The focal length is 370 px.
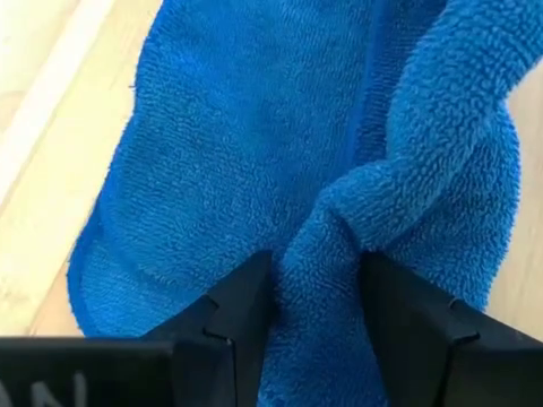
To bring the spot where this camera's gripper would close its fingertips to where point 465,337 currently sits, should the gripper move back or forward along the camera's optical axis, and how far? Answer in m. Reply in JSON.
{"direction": "back", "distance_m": 0.051}

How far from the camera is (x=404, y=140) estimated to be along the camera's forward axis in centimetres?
9.2

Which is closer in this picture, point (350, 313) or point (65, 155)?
point (350, 313)

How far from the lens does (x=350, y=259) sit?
0.10 metres

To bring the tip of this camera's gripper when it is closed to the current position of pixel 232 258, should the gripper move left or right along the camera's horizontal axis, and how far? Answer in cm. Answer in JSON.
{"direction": "left", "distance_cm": 2.6}

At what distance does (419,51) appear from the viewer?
0.309ft

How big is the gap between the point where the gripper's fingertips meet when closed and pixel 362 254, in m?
0.02

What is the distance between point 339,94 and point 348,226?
0.137ft

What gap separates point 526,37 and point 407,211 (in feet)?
0.16

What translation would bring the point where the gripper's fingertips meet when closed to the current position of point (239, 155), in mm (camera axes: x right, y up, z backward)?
(-24, 35, -2)

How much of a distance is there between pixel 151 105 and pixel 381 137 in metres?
0.07

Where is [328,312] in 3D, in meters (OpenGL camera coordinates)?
(0.015, -0.029, -0.097)

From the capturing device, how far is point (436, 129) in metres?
0.09

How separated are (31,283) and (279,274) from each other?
7.6 cm

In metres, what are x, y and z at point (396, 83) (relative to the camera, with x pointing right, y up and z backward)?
(0.036, 0.035, -0.105)

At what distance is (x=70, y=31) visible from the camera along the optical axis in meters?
0.13

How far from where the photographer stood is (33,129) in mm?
124

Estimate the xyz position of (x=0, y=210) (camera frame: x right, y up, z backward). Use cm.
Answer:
(-8.6, -0.2, -11.9)

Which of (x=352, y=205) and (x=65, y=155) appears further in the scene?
(x=65, y=155)

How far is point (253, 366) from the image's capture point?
0.245 ft

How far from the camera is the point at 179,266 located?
10.7cm

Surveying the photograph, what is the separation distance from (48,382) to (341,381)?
79mm

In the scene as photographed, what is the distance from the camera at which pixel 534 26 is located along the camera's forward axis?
8.0 cm

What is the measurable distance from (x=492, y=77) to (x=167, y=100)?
8.9 cm
